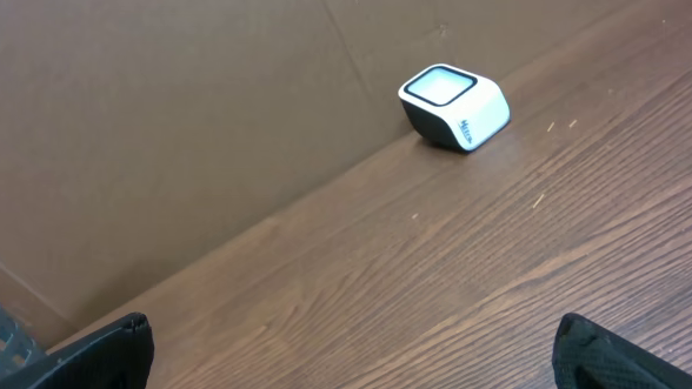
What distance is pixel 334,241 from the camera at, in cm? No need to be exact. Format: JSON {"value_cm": 48}
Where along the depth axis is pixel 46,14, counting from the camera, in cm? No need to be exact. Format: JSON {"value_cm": 50}
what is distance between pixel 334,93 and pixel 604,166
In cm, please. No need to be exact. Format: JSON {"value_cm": 38}
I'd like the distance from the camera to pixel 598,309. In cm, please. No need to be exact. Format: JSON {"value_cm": 25}
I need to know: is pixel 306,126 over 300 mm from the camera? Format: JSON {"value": true}
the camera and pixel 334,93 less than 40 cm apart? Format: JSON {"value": false}
